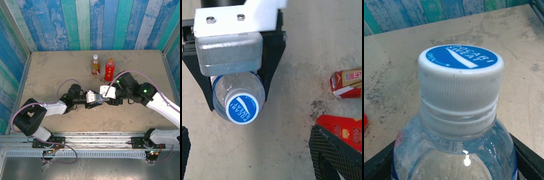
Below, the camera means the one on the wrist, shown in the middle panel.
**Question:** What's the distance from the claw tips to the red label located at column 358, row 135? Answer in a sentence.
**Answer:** Measured at the fingertips, my distance to the red label located at column 358, row 135 is 11.1in.

